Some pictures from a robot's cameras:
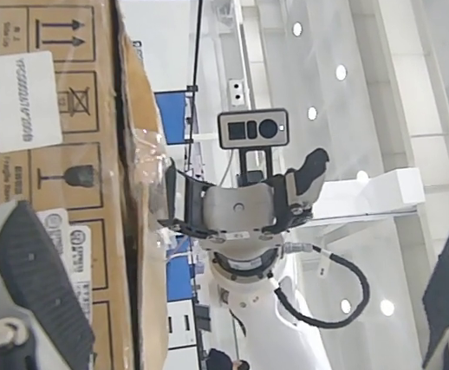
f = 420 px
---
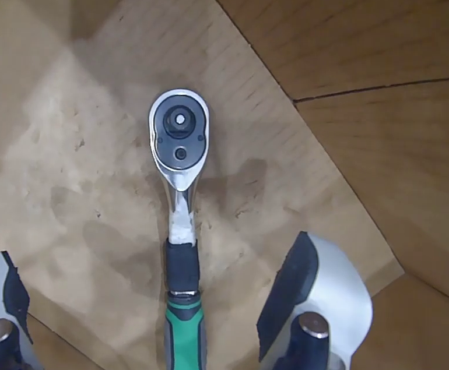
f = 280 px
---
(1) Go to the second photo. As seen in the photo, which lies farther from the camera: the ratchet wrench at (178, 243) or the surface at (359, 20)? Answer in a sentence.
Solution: The ratchet wrench at (178, 243) is the more distant one.
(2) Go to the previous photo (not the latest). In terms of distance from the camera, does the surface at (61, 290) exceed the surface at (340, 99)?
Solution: Nope.
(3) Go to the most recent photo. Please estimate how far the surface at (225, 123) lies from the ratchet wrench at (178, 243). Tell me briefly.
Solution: Approximately 7.7 cm.
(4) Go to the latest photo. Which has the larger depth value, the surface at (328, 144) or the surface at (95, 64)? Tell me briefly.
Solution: Probably the surface at (328, 144).
